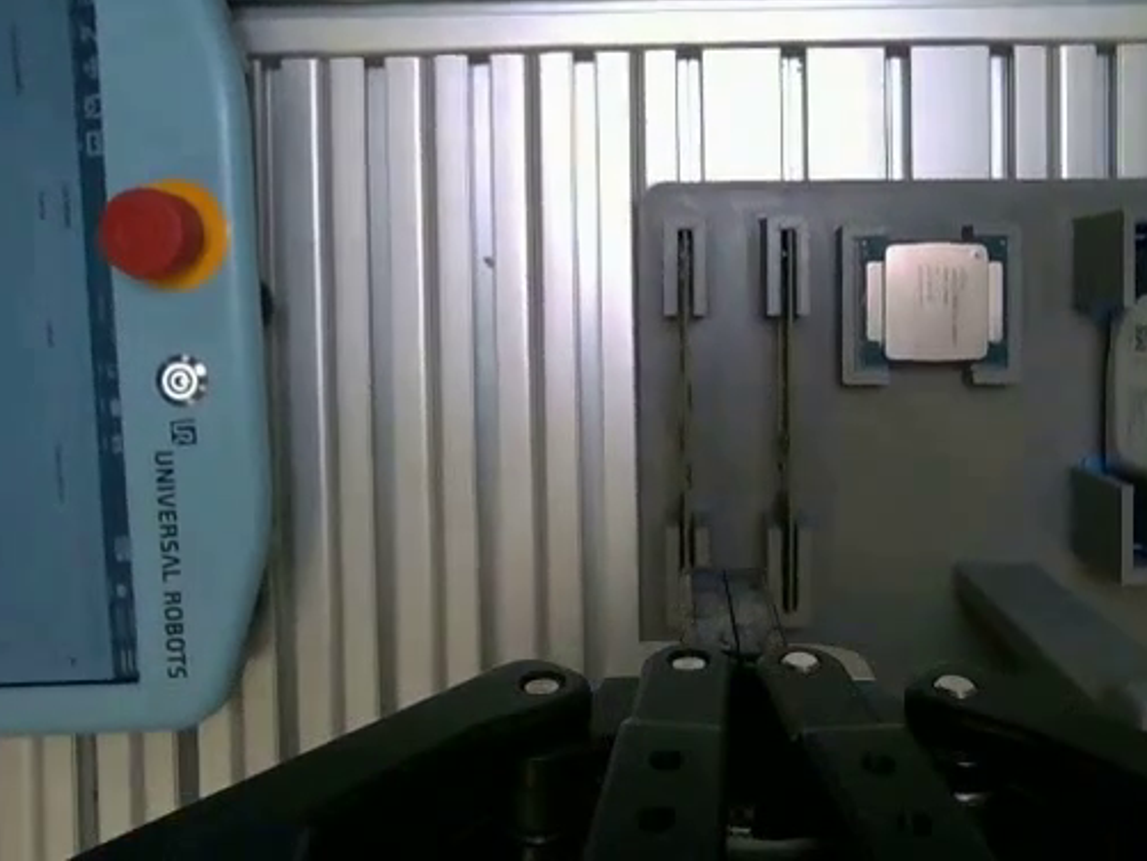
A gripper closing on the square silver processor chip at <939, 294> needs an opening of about 3.9 cm.
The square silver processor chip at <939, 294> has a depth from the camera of 32.3 cm.
